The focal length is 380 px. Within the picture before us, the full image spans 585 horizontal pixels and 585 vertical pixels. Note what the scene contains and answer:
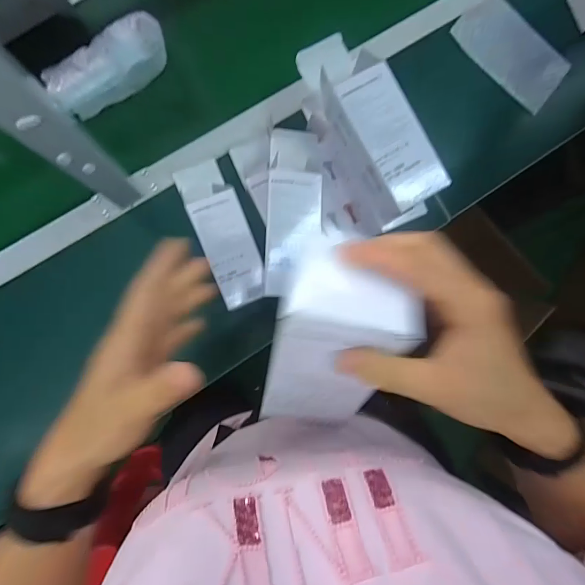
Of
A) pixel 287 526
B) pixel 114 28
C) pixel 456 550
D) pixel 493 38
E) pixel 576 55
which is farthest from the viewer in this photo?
pixel 576 55

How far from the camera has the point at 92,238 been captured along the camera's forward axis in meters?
0.63

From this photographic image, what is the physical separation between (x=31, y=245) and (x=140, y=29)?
13.86 inches

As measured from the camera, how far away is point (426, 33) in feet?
2.17

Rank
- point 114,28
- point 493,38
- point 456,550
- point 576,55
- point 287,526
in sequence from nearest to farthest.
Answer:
point 456,550 < point 287,526 < point 114,28 < point 493,38 < point 576,55

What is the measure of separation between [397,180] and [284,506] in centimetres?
35.8

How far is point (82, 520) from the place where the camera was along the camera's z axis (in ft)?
0.89

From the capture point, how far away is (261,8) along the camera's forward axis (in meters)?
0.75

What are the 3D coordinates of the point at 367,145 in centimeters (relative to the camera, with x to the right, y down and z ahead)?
(8.8, -16.9, 43.7)

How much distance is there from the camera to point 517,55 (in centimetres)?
63.5

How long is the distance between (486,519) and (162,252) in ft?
0.87

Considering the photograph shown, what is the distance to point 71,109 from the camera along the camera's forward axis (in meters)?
0.57

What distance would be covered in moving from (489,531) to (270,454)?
14.5 centimetres

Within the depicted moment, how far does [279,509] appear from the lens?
213mm

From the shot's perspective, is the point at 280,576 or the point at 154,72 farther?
the point at 154,72

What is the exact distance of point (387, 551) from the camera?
188mm

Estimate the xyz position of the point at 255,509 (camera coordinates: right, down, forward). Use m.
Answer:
(-0.020, 0.120, 0.212)

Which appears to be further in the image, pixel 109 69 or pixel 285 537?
pixel 109 69

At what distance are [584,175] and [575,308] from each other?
3.442ft

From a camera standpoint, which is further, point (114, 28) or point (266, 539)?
point (114, 28)

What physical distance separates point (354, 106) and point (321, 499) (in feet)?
1.30

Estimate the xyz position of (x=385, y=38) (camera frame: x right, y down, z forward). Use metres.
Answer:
(0.167, -0.451, 0.674)

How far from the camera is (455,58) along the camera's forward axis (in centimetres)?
66.2
